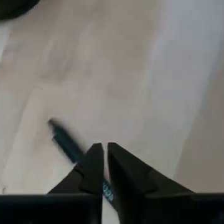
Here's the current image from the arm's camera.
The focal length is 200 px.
Operator: How much farther forward along the tool axis is the black pen at (x=65, y=143) than the fingertips? Answer in a sentence.
Robot: In the pointing direction, the distance still to close between the jaws and the black pen at (x=65, y=143) is 6.0 cm.
Operator: In which direction and by how much should the end effector translate sideways to align with the black pen at (x=65, y=143)? Answer in a sentence.
Robot: The side offset from the fingertips to the black pen at (x=65, y=143) works out to 2.7 cm left.
